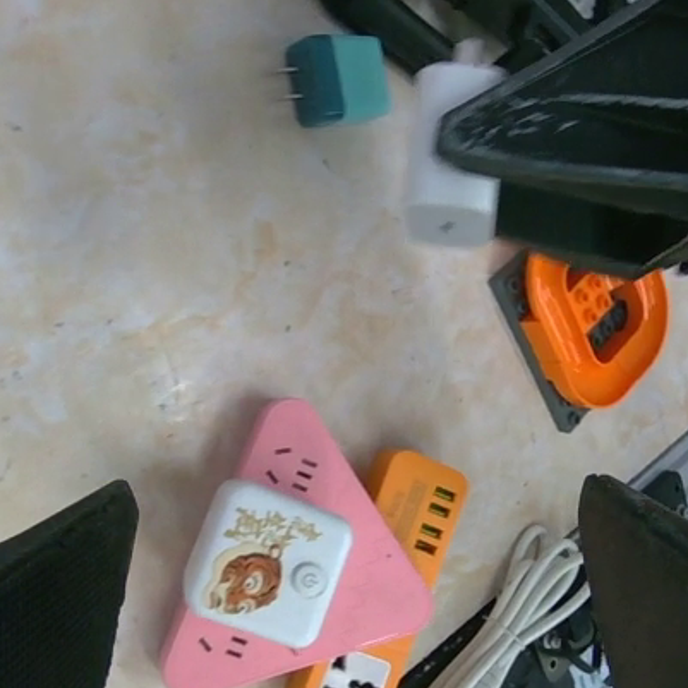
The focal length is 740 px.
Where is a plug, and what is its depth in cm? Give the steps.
Pixel: (331, 62)
Opposite edges: (290, 86), (384, 70)
Size in the image = √((384 - 290)² + (86 - 70)²) = 95 px
Actual size ≈ 5.0 cm
Depth = focal length × actual size / size in the image = 740 × 5.0 / 95 = 38.9 cm
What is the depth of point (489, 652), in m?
0.469
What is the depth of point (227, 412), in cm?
37.9
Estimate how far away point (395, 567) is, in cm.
37.2
